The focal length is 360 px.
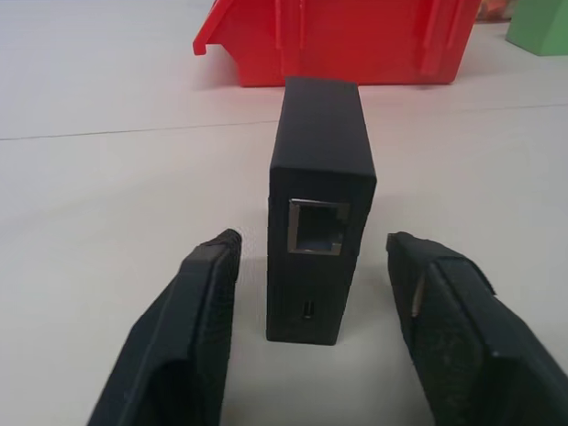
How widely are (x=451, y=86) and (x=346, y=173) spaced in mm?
228

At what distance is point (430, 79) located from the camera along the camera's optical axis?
9.95 inches

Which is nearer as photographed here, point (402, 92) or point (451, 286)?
point (451, 286)

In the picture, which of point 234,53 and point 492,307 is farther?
point 234,53

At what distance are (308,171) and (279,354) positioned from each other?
0.165ft

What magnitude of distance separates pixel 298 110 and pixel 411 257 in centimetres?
4.6

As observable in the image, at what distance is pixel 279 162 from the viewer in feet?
0.240

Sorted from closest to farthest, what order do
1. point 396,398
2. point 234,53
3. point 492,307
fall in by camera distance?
point 492,307
point 396,398
point 234,53

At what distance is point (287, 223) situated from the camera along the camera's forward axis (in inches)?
3.10

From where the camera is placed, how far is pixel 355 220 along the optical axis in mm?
77

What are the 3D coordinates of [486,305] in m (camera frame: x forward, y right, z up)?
(0.063, 0.036, -0.016)

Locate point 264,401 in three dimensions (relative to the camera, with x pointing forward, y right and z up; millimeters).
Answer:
(86, -5, -45)

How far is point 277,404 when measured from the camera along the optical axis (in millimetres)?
85

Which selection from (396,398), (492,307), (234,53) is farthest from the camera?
(234,53)

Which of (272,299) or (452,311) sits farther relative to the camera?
(272,299)

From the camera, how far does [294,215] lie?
0.078 m

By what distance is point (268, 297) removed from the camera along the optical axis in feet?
0.309

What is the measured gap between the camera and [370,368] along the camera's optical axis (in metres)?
0.090

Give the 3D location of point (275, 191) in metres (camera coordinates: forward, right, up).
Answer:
(0.075, -0.002, 0.004)

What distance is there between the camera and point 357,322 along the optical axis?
0.099 m

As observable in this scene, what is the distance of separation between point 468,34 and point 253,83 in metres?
0.141

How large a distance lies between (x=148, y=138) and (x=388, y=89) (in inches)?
6.44

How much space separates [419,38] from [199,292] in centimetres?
22.9
